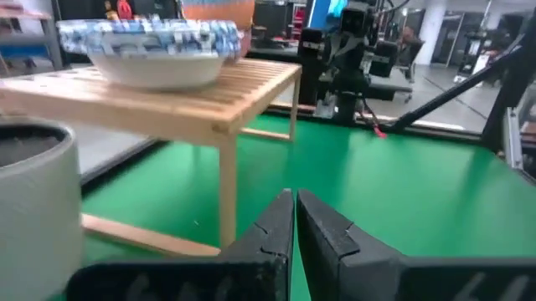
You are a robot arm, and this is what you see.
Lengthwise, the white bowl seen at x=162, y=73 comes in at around 11.3cm.
